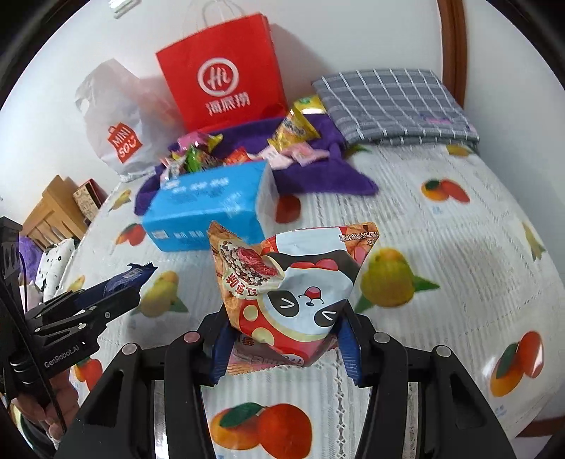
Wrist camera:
Estimate depth: point (317, 94). No need to be exact. Reply in plain English.
Relative to the camera, point (317, 94) sits at a depth of 383 millimetres.

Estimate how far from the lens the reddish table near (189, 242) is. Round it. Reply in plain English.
This image doesn't seem to have a reddish table in it.

Find the depth of point (332, 207). No need to be exact. Reply in plain English.
The depth of point (332, 207) is 250 millimetres.

